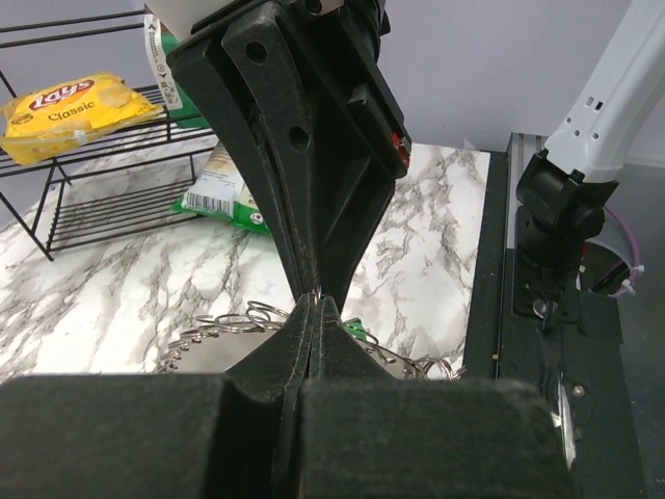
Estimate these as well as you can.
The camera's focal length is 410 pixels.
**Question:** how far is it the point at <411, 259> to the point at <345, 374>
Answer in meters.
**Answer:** 0.474 meters.

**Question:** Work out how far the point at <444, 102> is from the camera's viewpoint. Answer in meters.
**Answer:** 0.728 meters.

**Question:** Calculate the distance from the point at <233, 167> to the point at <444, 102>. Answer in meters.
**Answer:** 0.408 meters.

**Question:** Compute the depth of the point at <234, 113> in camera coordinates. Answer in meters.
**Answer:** 0.160 meters.

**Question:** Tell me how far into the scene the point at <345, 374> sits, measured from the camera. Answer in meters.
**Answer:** 0.080 meters.

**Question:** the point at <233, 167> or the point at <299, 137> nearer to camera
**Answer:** The point at <299, 137>.

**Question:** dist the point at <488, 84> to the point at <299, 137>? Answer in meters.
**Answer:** 0.642 meters.

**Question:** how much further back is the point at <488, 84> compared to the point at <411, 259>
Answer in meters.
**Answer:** 0.143 meters.

